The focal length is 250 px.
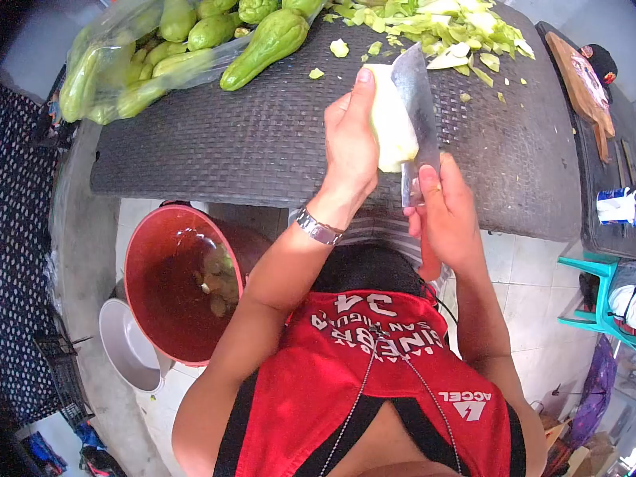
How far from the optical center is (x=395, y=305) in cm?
41.1

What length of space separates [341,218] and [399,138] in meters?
0.109

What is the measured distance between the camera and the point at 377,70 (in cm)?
19.9

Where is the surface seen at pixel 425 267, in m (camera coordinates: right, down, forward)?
(0.143, 0.039, 0.303)

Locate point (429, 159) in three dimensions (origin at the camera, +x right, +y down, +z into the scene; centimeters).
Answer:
(11.9, -8.6, 23.6)

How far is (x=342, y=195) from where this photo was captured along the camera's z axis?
0.806 ft

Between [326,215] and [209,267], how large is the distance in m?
0.713

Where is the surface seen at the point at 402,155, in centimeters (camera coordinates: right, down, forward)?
(8.7, -8.8, 23.7)

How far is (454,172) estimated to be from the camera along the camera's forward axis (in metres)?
0.227

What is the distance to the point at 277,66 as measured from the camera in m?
0.364

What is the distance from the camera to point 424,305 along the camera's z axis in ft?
1.402

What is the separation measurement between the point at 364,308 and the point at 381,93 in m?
0.309

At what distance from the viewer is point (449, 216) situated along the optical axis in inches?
8.70

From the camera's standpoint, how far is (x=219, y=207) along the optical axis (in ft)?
3.525

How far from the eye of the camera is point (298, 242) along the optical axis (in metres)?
0.291

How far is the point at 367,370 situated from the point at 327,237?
15.1 cm
